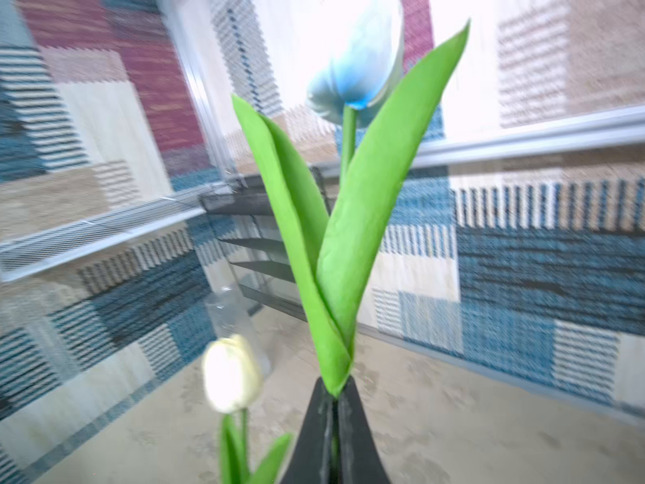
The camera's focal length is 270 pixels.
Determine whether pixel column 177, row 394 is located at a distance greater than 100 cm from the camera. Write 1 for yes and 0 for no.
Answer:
0
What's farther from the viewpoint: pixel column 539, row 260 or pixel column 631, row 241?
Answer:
pixel column 539, row 260
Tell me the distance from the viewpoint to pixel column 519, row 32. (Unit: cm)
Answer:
around 30.8 cm
